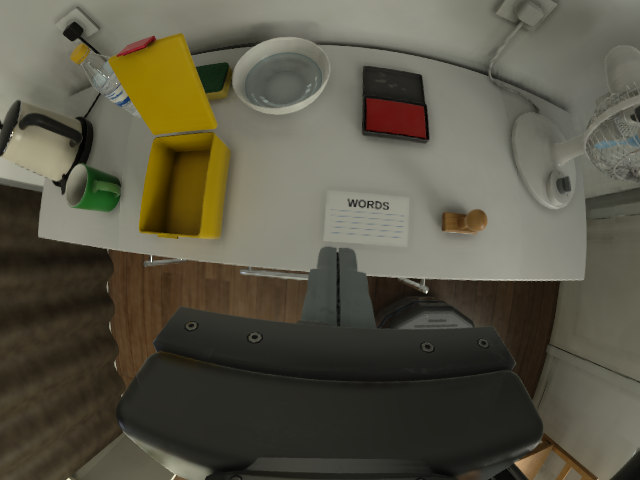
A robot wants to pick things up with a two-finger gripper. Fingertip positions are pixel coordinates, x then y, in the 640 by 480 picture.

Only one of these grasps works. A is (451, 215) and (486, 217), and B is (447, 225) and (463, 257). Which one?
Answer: A

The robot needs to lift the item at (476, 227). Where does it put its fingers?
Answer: [[466, 204], [472, 239]]

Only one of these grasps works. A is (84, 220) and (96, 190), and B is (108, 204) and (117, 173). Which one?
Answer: B

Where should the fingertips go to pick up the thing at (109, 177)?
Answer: [[90, 213], [101, 166]]

